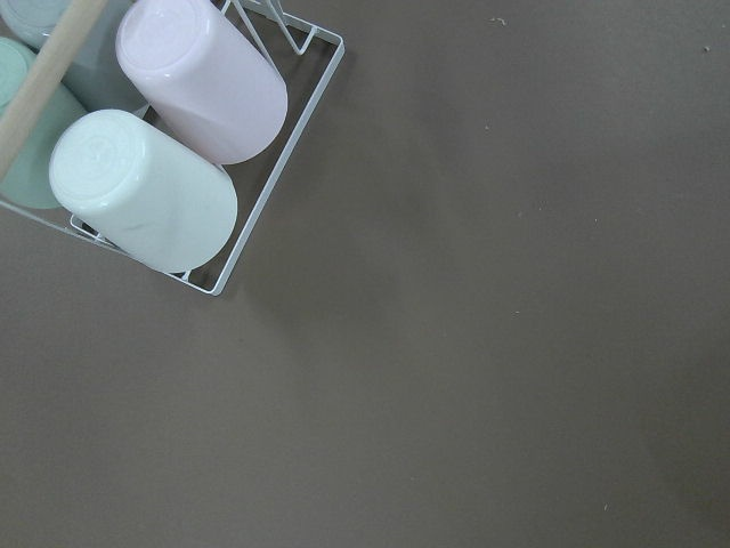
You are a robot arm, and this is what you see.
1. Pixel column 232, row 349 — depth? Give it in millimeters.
399 mm.
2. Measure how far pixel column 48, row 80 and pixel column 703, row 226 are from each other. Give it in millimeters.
428 mm.
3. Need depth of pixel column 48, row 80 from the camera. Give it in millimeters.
259 mm.
